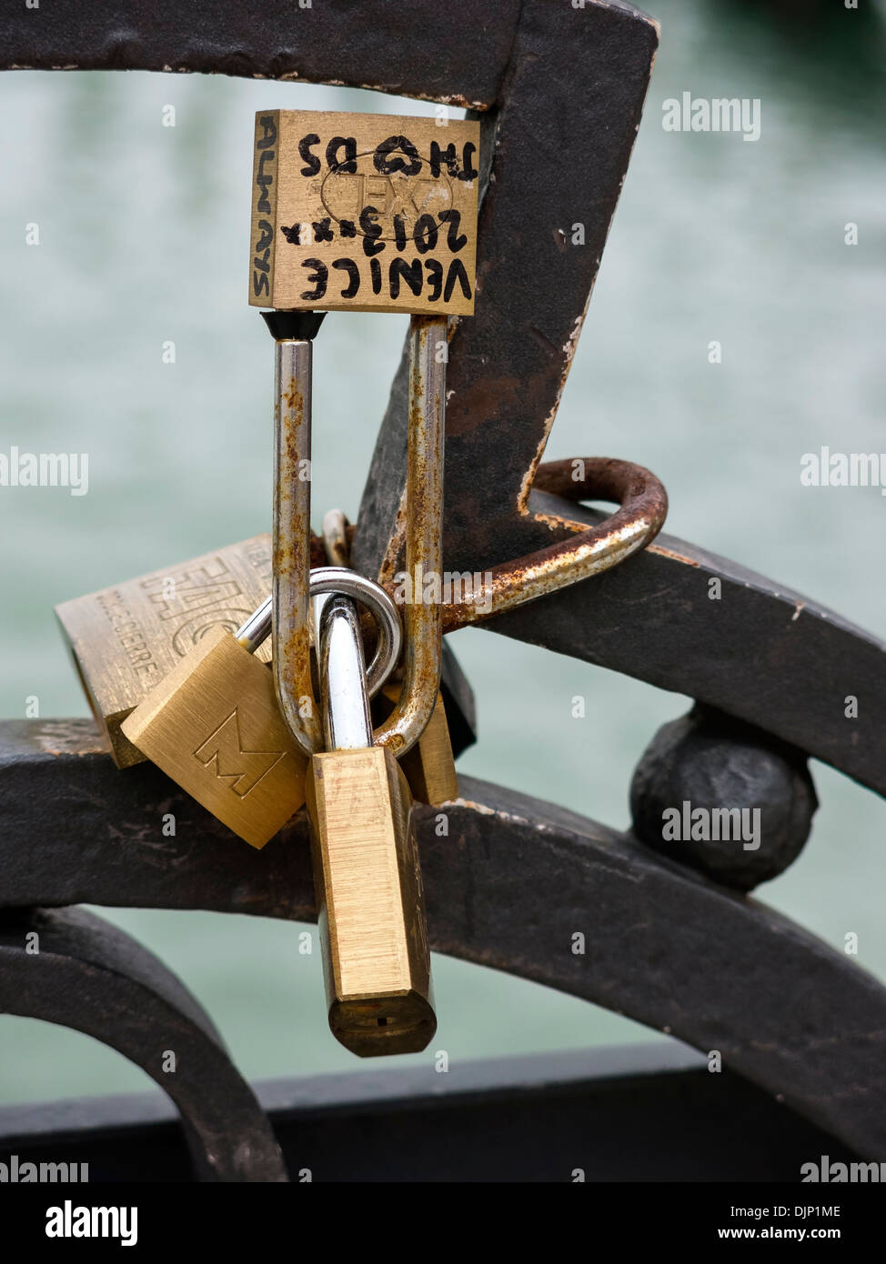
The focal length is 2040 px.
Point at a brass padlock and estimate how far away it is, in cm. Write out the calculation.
Location: (367, 865)
Opposite edges: (337, 596), (386, 1050)
Size in pixels = sqrt((386 - 337)**2 + (1050 - 596)**2) = 457 px
Actual size ~ 7.6 cm
Distance = focal length * actual size / size in pixels = 2040 * 7.6 / 457 = 33.9 cm
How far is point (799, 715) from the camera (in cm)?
44.3
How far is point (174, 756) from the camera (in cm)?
36.7
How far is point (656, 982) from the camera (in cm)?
45.1
